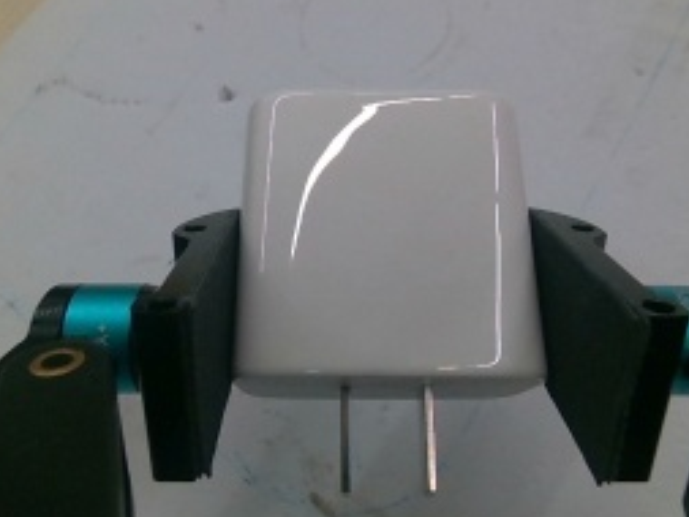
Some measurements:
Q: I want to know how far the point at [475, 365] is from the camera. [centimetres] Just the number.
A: 8.9
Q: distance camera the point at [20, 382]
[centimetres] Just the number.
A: 6.5
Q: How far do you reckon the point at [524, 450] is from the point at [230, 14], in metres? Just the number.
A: 0.167
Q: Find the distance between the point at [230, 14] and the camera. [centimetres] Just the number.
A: 20.5
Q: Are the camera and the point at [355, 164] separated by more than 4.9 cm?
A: yes
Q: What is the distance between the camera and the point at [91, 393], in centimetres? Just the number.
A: 6.4
